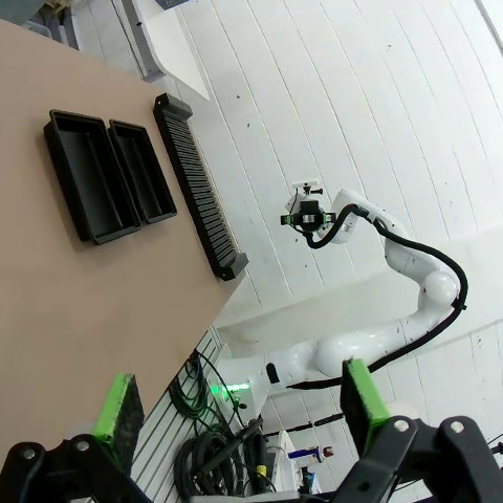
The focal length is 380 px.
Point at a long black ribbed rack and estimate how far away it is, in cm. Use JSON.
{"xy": [227, 262], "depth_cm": 93.0}
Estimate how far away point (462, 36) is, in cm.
167.6
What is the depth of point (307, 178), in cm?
202.6
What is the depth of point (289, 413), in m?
2.184
